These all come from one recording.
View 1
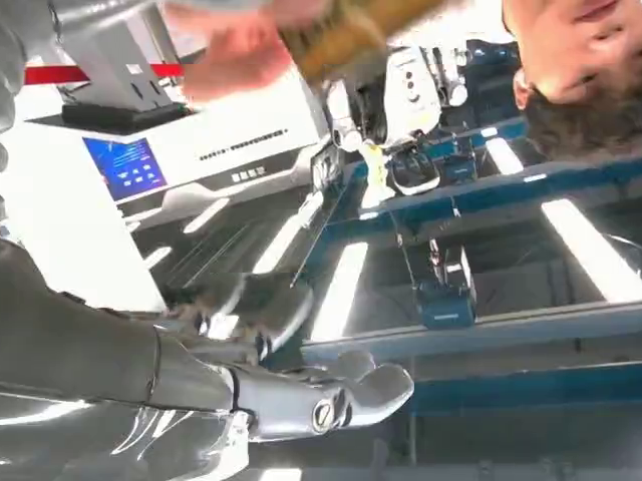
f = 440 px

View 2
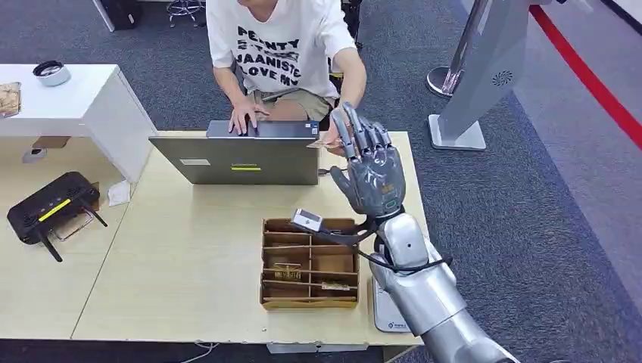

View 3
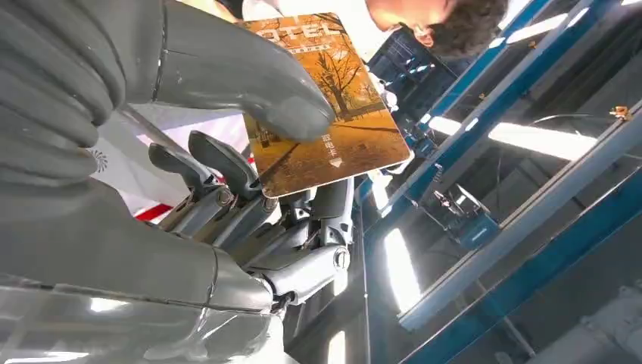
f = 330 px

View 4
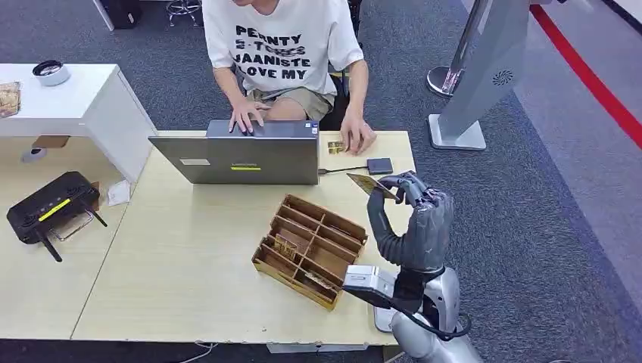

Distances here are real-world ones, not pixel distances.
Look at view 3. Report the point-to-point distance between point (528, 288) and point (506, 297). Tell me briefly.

Between point (528, 288) and point (506, 297), the distance is 0.14 m.

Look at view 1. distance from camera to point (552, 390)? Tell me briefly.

The picture puts point (552, 390) at a depth of 1.97 m.

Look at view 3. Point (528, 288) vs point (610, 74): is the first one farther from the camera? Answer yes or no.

no

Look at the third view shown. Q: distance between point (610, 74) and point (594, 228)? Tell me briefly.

The Euclidean distance from point (610, 74) to point (594, 228) measures 2.09 m.

